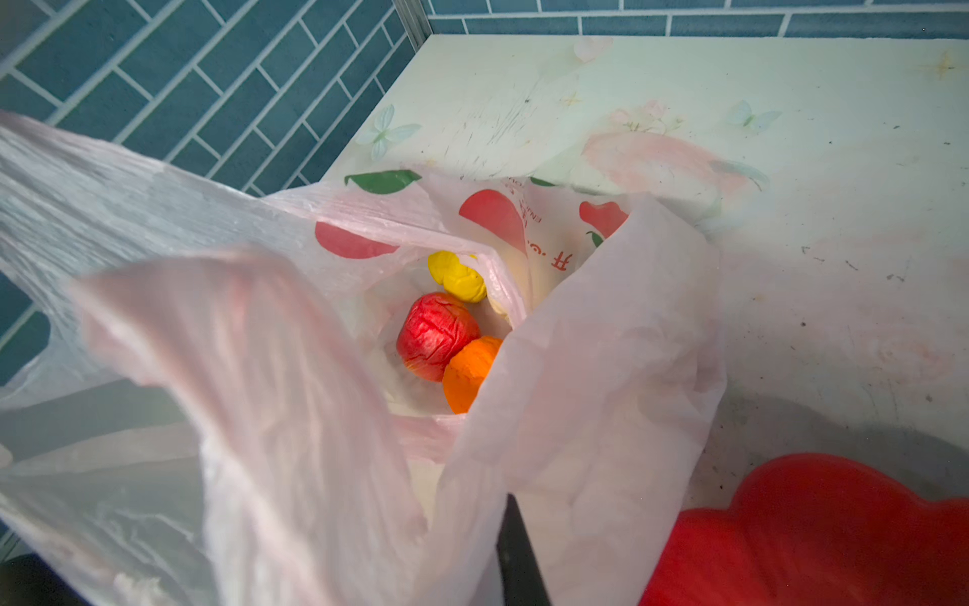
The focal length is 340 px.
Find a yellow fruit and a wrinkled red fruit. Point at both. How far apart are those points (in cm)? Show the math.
Yellow fruit: pixel (455, 276), depth ≈ 29.4 cm
Wrinkled red fruit: pixel (439, 329), depth ≈ 28.1 cm
Gap in the image plane ≈ 4.4 cm
Depth gap = 29.4 - 28.1 = 1.3 cm
Total distance = √(gap in the image plane² + depth gap²) = √(4.4² + 1.3²) = 4.6 cm
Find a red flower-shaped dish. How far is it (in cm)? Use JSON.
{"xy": [869, 531], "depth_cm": 17.3}
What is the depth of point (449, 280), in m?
0.30
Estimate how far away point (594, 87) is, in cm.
43.7
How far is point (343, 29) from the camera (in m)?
0.54
